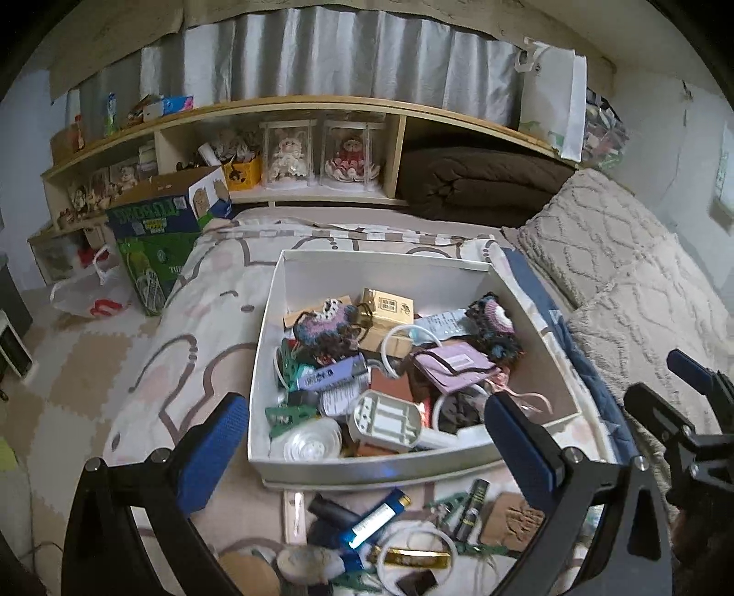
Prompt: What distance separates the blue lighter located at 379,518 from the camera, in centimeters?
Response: Close to 21.6 cm.

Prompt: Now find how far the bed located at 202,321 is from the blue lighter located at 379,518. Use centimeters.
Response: Roughly 35.5 cm.

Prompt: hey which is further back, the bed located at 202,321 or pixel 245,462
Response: The farther one is the bed located at 202,321.

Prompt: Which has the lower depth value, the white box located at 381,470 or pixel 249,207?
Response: The white box located at 381,470 is in front.

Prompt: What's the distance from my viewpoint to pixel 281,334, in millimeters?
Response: Close to 354 mm.

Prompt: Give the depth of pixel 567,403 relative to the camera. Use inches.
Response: Close to 9.0 in.

